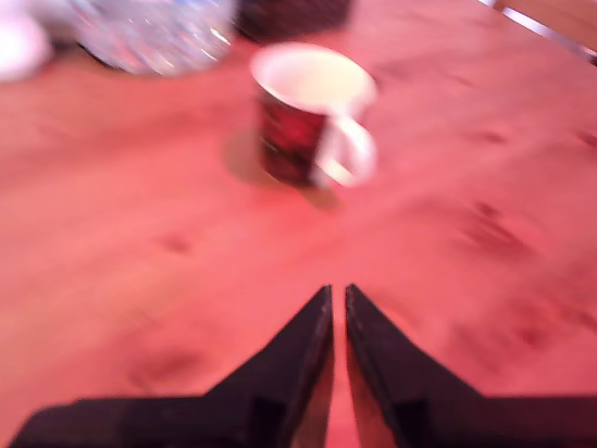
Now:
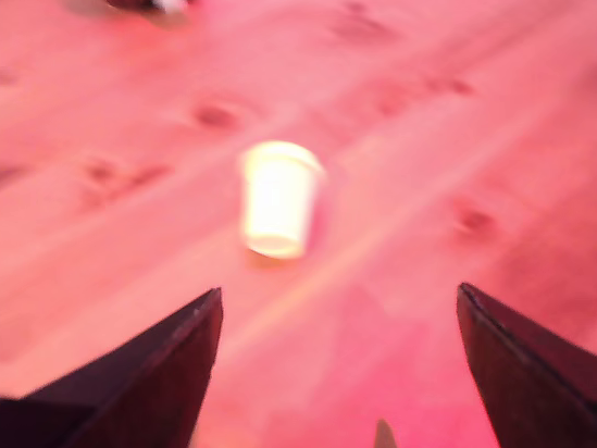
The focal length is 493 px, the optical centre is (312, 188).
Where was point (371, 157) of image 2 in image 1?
hidden
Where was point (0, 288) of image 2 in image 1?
out of view
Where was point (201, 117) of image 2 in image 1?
hidden
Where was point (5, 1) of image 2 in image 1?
[171, 151]
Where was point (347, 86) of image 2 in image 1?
[490, 304]
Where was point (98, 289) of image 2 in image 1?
out of view
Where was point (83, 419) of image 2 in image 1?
on the gripper
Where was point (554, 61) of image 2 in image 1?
out of view
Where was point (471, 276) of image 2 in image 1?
out of view
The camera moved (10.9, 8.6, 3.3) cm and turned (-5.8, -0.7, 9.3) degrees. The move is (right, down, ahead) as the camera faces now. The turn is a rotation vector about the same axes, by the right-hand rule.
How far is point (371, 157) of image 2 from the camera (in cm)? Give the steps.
Match in image 1: hidden, so can't triangulate
Depth by eye ≈ 26.1 cm
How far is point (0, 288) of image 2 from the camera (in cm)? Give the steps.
Match in image 1: out of view, so can't triangulate
Depth by eye ≈ 20.8 cm
